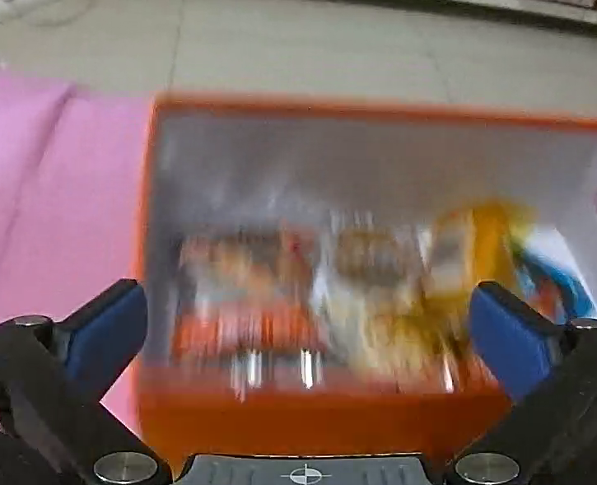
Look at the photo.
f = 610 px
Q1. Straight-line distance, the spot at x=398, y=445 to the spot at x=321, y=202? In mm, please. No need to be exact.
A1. 171 millimeters

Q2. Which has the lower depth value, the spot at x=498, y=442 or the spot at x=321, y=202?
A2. the spot at x=498, y=442

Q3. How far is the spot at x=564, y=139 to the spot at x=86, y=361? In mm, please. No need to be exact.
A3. 326 millimeters

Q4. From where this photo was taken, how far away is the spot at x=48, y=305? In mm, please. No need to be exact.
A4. 326 millimeters

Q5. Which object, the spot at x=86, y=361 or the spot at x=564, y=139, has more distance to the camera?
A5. the spot at x=564, y=139

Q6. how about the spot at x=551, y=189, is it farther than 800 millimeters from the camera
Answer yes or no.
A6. no

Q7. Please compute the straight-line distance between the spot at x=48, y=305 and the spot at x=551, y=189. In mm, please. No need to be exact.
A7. 319 millimeters

